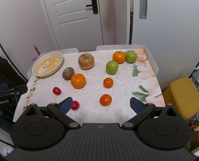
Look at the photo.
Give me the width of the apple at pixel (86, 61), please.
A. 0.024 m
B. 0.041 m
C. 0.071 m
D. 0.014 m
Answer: C.
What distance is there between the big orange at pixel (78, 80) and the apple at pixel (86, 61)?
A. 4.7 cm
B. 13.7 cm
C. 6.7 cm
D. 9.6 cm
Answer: D.
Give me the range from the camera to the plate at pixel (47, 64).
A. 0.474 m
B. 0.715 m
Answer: A.
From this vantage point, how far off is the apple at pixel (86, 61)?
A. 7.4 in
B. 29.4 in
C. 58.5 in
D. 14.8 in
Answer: D.
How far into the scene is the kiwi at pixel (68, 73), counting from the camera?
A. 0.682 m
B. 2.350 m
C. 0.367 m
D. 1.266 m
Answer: C.
